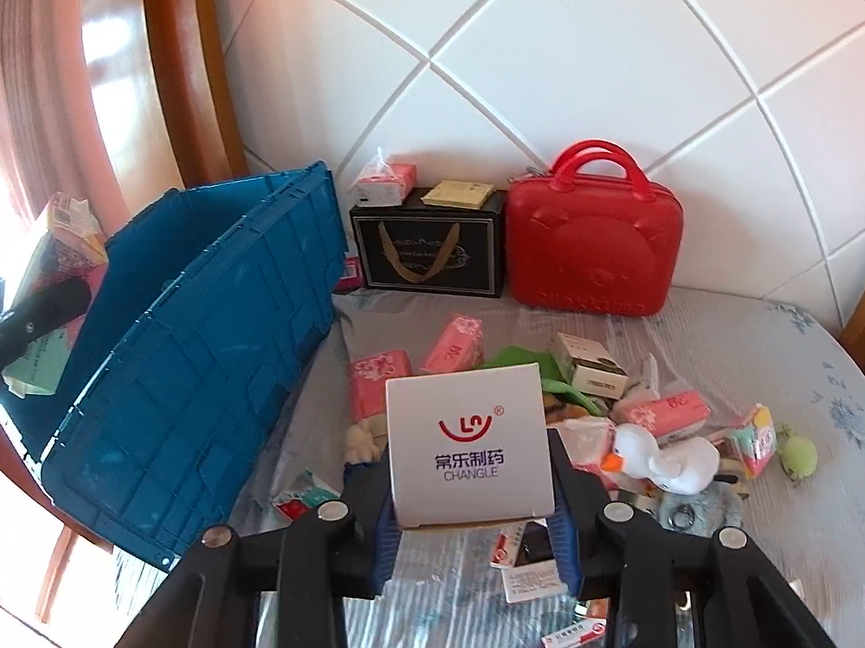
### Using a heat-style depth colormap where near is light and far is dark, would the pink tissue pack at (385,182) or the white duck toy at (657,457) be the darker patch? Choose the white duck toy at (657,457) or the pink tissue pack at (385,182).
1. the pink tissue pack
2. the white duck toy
1

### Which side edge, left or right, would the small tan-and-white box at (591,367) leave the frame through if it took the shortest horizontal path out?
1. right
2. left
1

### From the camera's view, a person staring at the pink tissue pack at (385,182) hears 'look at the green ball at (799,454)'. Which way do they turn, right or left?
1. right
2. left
1

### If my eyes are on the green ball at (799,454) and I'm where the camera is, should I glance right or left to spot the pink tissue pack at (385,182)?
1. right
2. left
2

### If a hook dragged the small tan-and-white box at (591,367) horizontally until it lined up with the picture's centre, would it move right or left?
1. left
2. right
1

